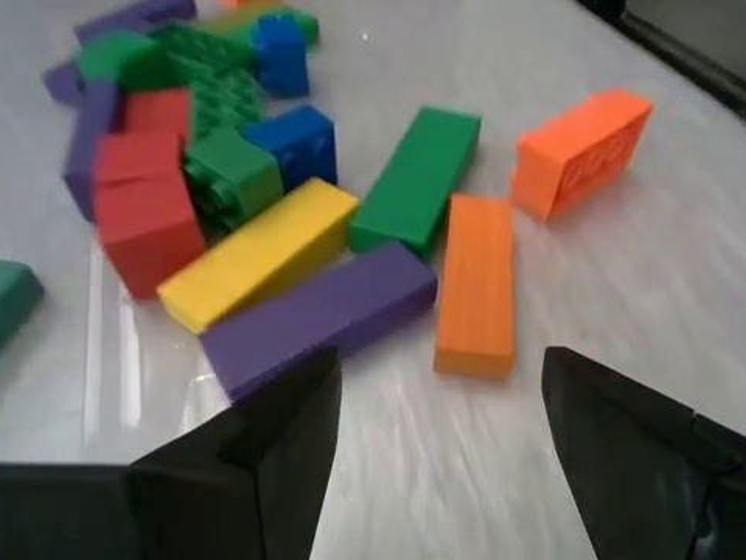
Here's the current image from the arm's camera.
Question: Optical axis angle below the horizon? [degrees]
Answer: 49°

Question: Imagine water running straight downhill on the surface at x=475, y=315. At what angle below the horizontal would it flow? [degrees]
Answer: 1°

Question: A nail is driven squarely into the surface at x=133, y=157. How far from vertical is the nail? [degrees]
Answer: 0°

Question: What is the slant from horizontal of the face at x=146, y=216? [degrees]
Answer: 0°

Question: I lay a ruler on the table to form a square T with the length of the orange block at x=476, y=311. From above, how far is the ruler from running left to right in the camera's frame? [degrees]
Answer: 9°

